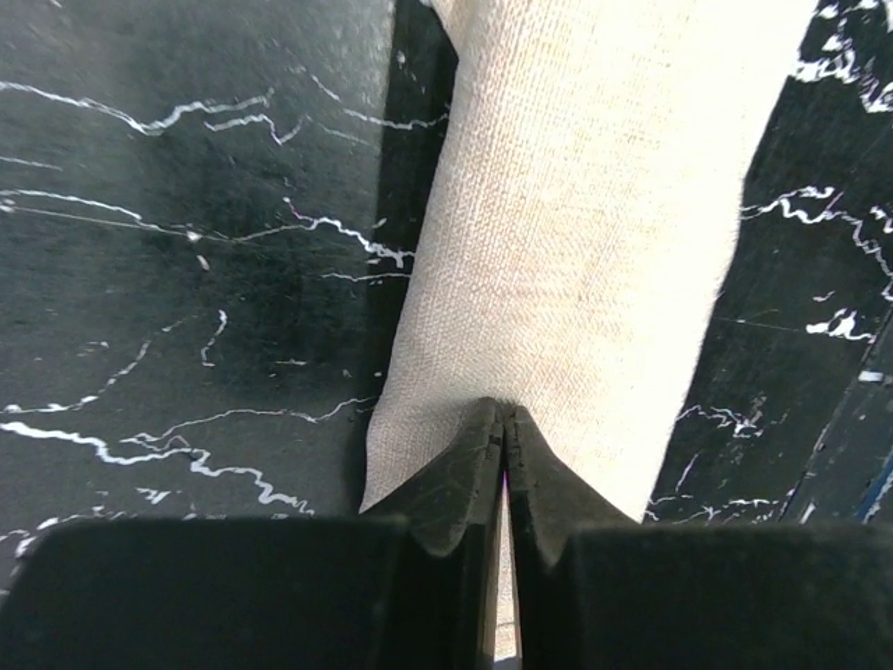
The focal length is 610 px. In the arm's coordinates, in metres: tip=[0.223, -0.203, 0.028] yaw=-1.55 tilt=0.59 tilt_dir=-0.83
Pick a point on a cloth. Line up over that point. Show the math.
Cloth: pixel (616, 91)
Going straight down, the gripper lands at: (479, 384)
Offset right in the picture ~ 0.022 m
Offset up in the picture ~ 0.074 m
Picture right, in the arm's axes = (cos(yaw), sin(yaw)) = (cos(-1.55), sin(-1.55)) = (0.021, -1.000)
Picture up, in the arm's axes = (-sin(yaw), cos(yaw)) = (1.000, 0.021)
Move = offset right * picture right + offset up * picture up = 0.022 * (0.021, -1.000) + 0.074 * (1.000, 0.021) = (0.074, -0.020) m
New position = tip + move = (0.223, -0.203) + (0.074, -0.020) = (0.297, -0.223) m
Distance to move = sqrt(0.074**2 + (-0.020)**2) = 0.077 m
Already lined up (within 0.02 m)? 0.077 >= 0.02, so no
